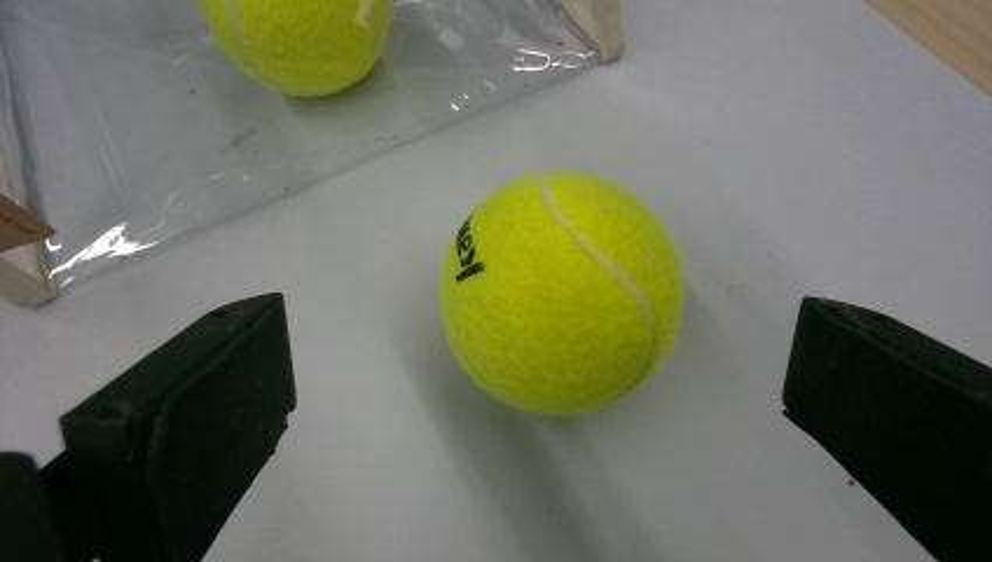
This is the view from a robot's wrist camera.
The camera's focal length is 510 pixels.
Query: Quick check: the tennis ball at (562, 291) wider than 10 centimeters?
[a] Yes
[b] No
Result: [b] No
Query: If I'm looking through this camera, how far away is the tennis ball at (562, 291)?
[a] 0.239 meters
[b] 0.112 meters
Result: [b] 0.112 meters
